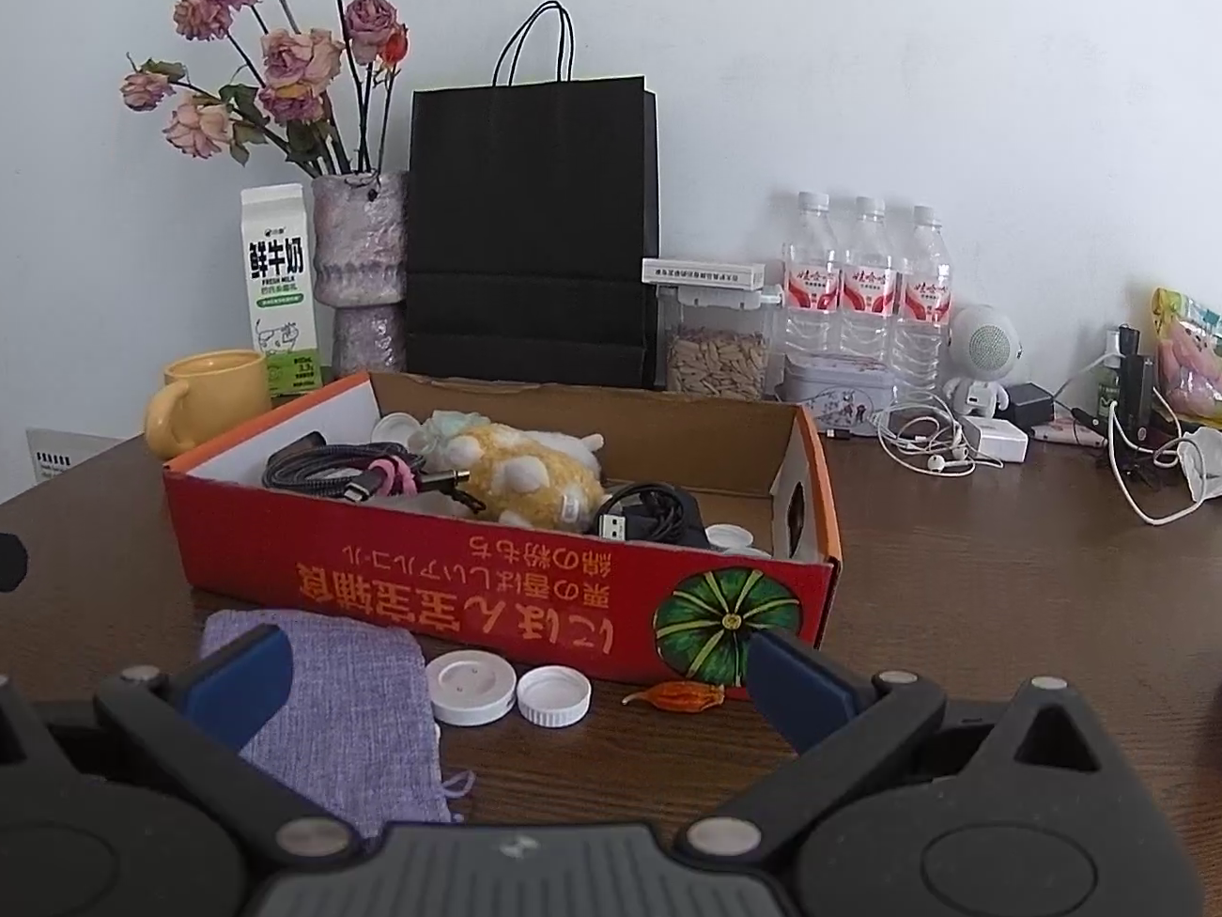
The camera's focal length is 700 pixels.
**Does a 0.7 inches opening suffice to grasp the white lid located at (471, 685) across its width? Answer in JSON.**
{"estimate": false}

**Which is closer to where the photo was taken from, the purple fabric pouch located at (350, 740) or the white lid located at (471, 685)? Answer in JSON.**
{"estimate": "purple fabric pouch"}

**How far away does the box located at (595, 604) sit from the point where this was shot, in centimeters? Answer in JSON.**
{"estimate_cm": 27.7}

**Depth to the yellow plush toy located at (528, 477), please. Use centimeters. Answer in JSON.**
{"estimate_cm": 35.2}

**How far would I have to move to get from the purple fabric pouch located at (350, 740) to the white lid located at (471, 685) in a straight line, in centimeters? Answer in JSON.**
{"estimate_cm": 5.9}

